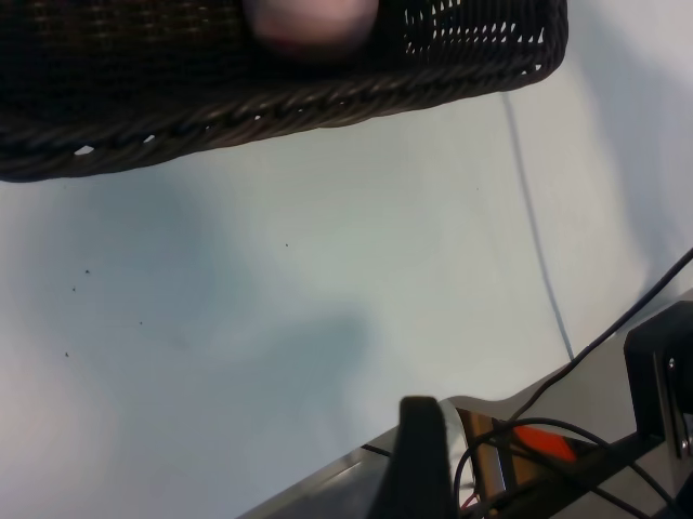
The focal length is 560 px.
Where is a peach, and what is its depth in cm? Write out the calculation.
Pixel: (312, 21)
Edge pixels: (252, 32), (369, 32)
Size in the image = 369 − 252 = 117 px
Actual size ≈ 5.8 cm
Distance = focal length × actual size ÷ size in the image = 560 × 5.8 ÷ 117 = 27.8 cm
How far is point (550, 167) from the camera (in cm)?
40.4
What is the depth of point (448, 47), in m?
0.298
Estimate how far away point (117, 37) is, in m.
0.239
